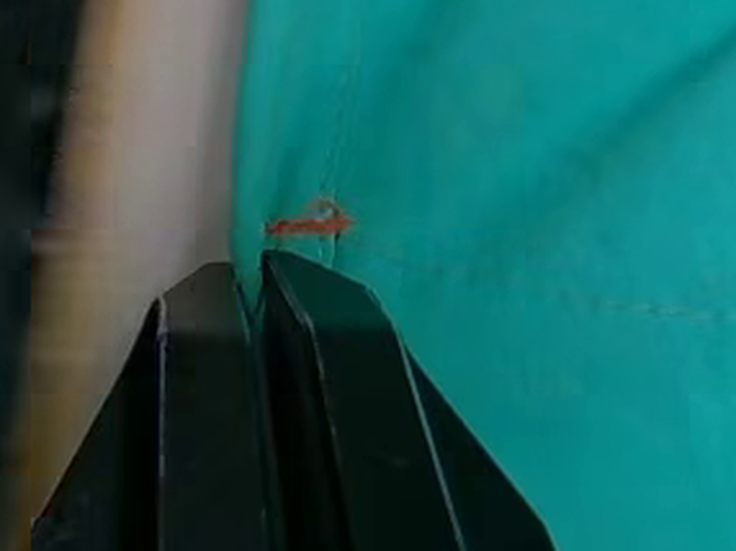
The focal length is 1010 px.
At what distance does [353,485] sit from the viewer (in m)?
0.065

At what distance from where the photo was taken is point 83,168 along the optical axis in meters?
0.096

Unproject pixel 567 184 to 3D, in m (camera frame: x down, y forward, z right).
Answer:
(-0.010, 0.109, 0.020)

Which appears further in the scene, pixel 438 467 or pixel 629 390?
pixel 629 390

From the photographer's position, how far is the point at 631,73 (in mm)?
111

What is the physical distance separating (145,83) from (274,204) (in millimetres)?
17

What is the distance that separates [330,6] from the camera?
0.098 m

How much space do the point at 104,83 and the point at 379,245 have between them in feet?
0.106

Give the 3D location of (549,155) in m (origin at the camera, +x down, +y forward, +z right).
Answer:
(-0.013, 0.108, 0.018)

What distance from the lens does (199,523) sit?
0.063m

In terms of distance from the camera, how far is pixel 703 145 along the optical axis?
0.111 meters

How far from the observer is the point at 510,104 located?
10.7 cm

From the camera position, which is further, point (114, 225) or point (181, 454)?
point (114, 225)

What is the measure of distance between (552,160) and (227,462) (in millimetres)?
56

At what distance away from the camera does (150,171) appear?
9.5 centimetres

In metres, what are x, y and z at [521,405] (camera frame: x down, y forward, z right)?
(0.013, 0.108, 0.015)

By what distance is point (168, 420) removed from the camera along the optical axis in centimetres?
6.9

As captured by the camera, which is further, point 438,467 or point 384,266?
point 384,266

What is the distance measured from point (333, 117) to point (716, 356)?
46mm

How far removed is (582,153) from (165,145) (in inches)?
1.72
